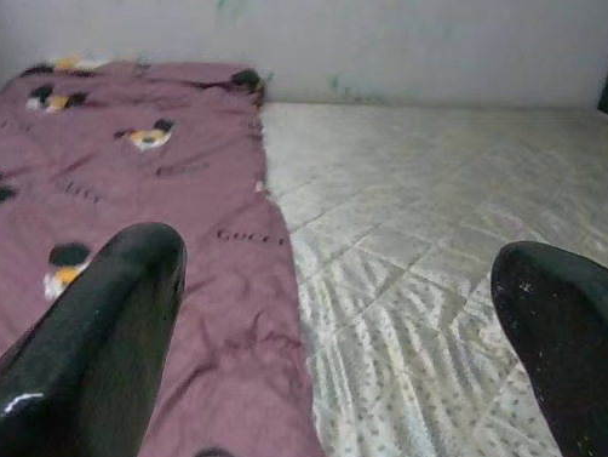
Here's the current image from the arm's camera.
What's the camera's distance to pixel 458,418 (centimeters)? Approx. 50.7 centimeters.
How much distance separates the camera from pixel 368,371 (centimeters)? Approx. 55.2 centimeters.
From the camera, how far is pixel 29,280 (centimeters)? Approx. 61.3 centimeters.
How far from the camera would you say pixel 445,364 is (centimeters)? Approx. 57.0 centimeters.
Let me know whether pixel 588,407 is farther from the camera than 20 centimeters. No.
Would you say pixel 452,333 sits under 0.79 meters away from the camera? Yes.
